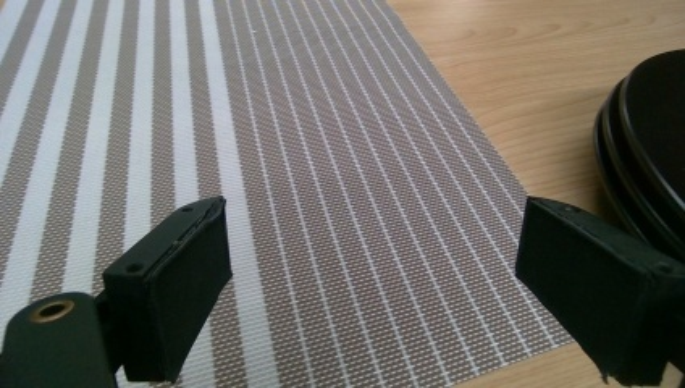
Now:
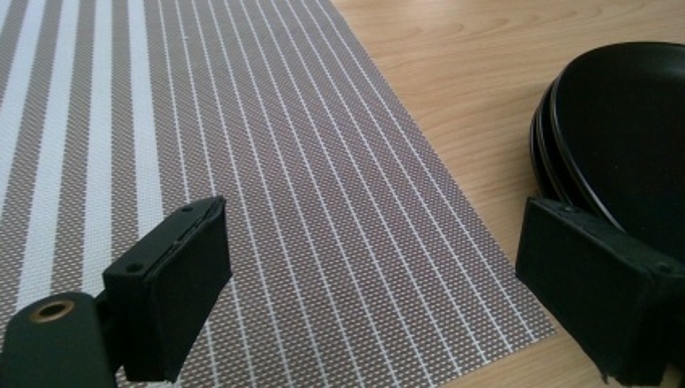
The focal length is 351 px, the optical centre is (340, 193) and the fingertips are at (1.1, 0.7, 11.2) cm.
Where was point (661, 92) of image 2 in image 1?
out of view
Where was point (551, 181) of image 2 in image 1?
[620, 179]
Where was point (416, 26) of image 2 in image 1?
[469, 29]
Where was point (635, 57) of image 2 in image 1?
out of view
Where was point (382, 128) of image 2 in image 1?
[442, 123]
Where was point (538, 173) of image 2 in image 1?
[605, 172]
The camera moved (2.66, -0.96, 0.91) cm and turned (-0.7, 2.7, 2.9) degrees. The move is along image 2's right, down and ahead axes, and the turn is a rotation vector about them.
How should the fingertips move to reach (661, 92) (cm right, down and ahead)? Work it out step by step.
Match in image 1: out of view, so can't triangulate
Depth ≈ 20.7 cm
Right of the camera ≈ 19.1 cm
Down from the camera ≈ -6.0 cm
Offset = (right, down, depth) − fingertips = (19.1, -6.0, 20.7) − (1.1, 0.7, 11.2) = (18.0, -6.7, 9.5) cm
Between the fingers? no
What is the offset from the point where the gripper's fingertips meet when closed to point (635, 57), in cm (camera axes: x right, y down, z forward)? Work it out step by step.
Match in image 1: out of view, so can't triangulate
Depth ≈ 20.5 cm
Right of the camera ≈ 17.4 cm
Down from the camera ≈ -8.0 cm
Offset = (right, down, depth) − fingertips = (17.4, -8.0, 20.5) − (1.1, 0.7, 11.2) = (16.3, -8.7, 9.3) cm
Between the fingers? no
